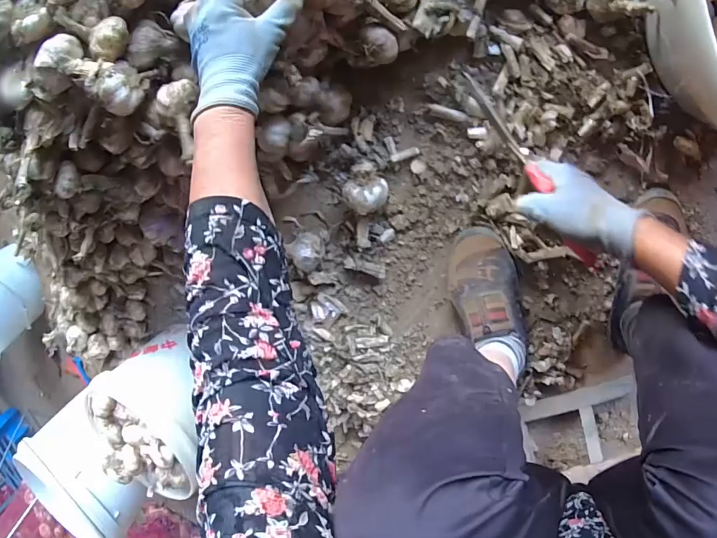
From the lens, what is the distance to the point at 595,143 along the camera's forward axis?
447 mm

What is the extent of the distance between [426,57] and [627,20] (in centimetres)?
24.4

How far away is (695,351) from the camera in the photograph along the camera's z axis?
0.834 feet

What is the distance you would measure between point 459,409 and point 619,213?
0.211 m

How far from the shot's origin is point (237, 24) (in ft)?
1.019

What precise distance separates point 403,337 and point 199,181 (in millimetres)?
411

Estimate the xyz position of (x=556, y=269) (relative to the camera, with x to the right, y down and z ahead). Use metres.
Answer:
(0.258, 0.001, 0.529)

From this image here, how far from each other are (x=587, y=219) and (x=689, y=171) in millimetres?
239

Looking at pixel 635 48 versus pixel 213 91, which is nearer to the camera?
pixel 213 91

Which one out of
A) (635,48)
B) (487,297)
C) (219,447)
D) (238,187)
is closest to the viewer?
(219,447)

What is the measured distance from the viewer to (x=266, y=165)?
0.533m

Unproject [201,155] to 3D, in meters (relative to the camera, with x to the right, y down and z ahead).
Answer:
(-0.126, -0.086, 0.315)

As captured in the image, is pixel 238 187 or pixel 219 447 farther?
pixel 238 187

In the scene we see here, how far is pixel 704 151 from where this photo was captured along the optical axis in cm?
39.8

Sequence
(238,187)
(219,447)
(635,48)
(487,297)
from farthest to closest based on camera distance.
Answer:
(487,297)
(635,48)
(238,187)
(219,447)

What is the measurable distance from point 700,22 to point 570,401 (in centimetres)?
55.7

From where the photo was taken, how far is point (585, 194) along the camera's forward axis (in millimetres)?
345

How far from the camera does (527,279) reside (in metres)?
0.545

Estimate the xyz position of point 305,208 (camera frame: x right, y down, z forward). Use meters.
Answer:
(-0.075, -0.084, 0.604)

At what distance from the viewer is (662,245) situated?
28.6 centimetres

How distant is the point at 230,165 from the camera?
315 millimetres

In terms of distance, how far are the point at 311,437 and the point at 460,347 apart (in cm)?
19.5
